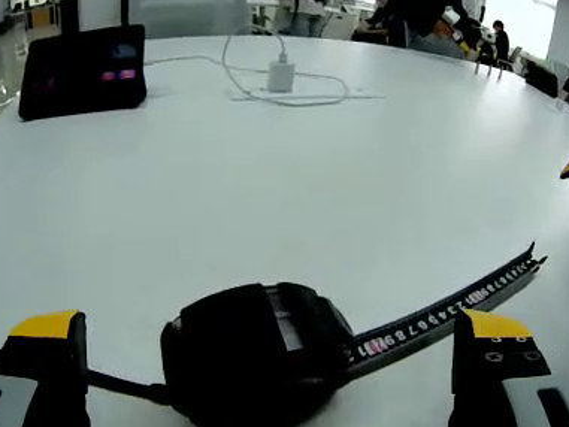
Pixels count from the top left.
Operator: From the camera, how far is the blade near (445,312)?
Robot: It's 20.3 centimeters away.
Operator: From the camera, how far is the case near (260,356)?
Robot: It's 10.4 centimeters away.
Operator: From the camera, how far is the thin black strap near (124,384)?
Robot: It's 15.1 centimeters away.
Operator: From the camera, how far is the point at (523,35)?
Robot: It's 343.9 centimeters away.
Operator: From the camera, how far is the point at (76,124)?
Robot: It's 38.2 centimeters away.
